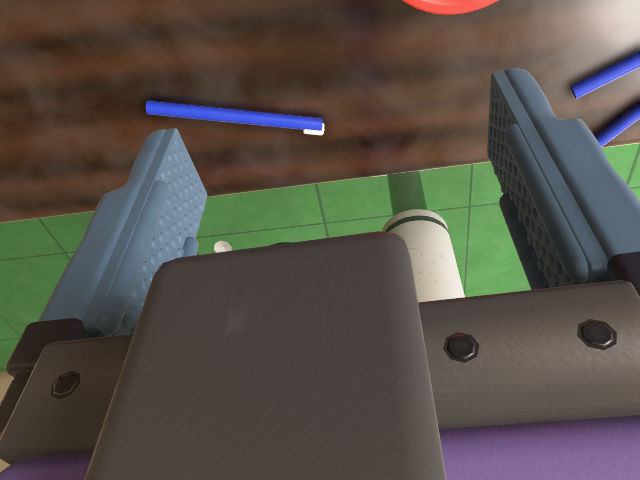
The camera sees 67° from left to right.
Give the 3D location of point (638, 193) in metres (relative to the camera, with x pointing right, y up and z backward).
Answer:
(0.884, 0.129, -1.354)

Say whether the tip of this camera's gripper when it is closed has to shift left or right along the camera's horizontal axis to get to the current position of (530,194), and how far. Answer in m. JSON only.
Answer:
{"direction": "right", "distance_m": 0.041}

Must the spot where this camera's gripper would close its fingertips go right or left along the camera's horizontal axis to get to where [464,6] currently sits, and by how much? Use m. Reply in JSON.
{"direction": "right", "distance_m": 0.072}

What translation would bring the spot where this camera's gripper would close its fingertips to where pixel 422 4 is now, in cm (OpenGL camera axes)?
(5.0, 9.2, -10.2)

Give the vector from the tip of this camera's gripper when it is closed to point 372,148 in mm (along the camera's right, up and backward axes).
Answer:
(37, 41, -235)

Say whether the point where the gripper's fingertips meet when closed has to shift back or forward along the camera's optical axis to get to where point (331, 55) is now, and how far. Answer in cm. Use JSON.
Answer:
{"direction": "forward", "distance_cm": 18.2}

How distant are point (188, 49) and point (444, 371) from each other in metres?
0.33

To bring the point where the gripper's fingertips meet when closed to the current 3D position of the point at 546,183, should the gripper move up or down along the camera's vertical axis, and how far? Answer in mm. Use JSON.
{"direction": "down", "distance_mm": 20}

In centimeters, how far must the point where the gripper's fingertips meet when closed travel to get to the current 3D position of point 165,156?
5.2

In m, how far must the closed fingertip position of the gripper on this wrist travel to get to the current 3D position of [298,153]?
0.24

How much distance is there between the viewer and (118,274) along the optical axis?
0.358ft

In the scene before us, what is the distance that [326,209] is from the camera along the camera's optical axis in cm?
141.3

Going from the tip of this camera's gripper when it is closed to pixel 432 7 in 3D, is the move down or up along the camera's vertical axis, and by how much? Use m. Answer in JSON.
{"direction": "up", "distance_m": 0.091}

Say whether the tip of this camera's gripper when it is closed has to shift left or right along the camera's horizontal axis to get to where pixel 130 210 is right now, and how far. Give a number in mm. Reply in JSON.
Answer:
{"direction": "left", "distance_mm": 53}

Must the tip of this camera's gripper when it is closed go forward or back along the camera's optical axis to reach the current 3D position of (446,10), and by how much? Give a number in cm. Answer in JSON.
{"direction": "forward", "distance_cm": 10.4}

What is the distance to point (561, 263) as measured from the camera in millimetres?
92

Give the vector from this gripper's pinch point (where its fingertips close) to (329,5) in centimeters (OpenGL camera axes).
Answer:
(0.2, 11.9, -15.9)

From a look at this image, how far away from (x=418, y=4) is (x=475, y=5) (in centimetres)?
3.0

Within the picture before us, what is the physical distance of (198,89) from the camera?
35.7 cm
